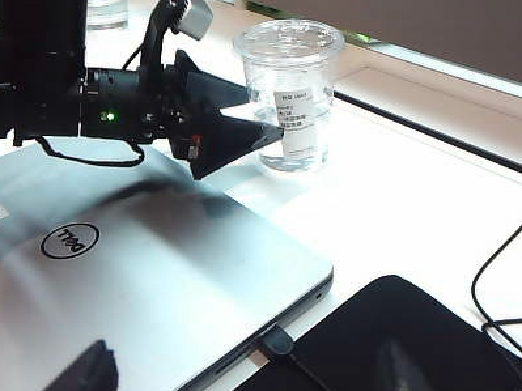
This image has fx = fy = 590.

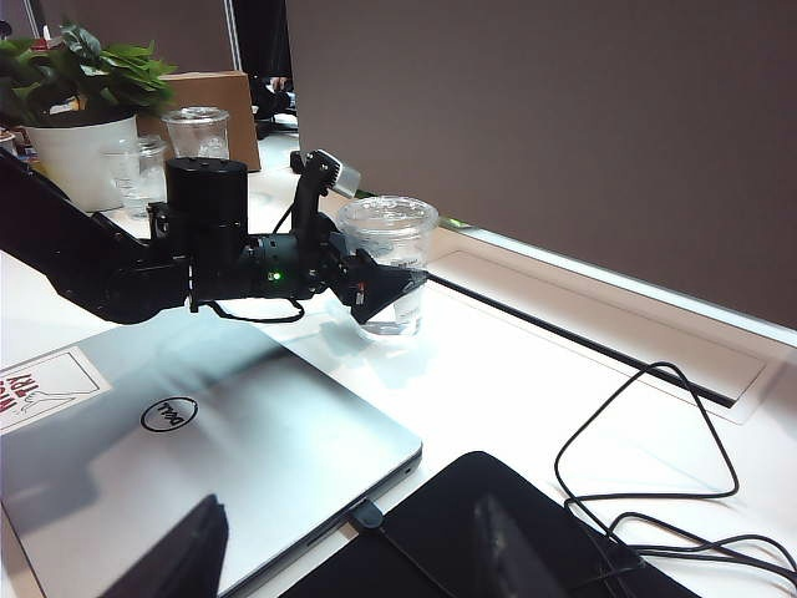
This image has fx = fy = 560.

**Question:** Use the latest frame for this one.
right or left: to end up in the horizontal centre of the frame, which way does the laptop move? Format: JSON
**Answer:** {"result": "right"}

